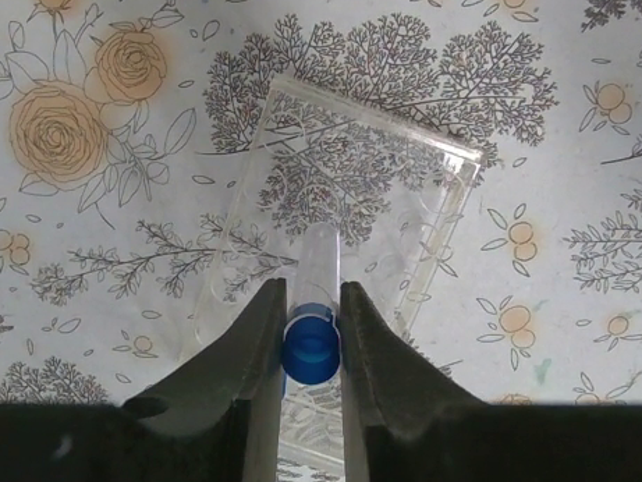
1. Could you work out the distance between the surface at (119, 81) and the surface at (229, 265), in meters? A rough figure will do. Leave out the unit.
0.08
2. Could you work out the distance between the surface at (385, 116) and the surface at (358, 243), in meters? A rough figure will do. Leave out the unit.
0.05
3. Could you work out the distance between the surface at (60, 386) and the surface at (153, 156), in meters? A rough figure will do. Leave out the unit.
0.11
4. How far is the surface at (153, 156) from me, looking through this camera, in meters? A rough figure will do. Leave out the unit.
0.23
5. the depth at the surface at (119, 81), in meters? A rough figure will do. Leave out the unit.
0.23
